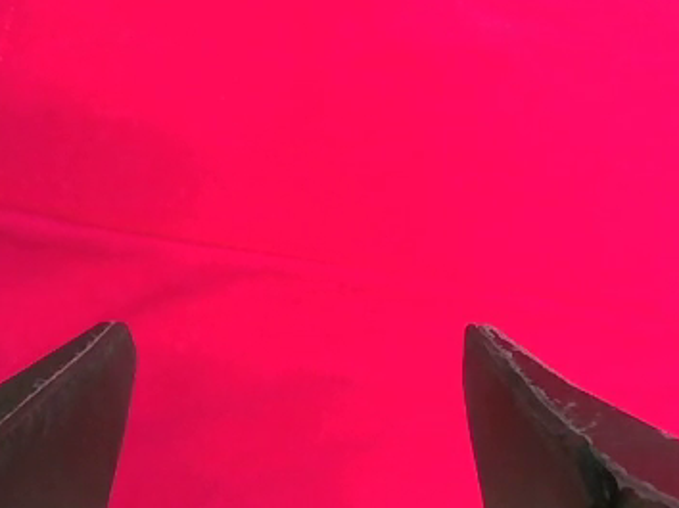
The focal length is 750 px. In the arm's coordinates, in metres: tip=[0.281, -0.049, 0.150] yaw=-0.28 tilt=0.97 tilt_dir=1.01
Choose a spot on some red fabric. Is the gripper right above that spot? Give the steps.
Red fabric: at (344, 58)
Spot straight below the gripper: (166, 305)
Gap right in the picture ≈ 0.072 m
Gap up in the picture ≈ 0.101 m
Picture right, in the arm's axes = (cos(yaw), sin(yaw)) = (cos(-0.28), sin(-0.28)) = (0.961, -0.276)
Picture up, in the arm's axes = (-sin(yaw), cos(yaw)) = (0.276, 0.961)
Move = gap right × picture right + gap up × picture up = 0.072 × (0.961, -0.276) + 0.101 × (0.276, 0.961) = (0.097, 0.077) m
Goal = tip + move = (0.281, -0.049) + (0.097, 0.077) = (0.378, 0.028) m
Distance to move = √(0.097² + 0.077²) = 0.124 m
Lined up (within 0.02 m)? 0.124 ≥ 0.02, so no
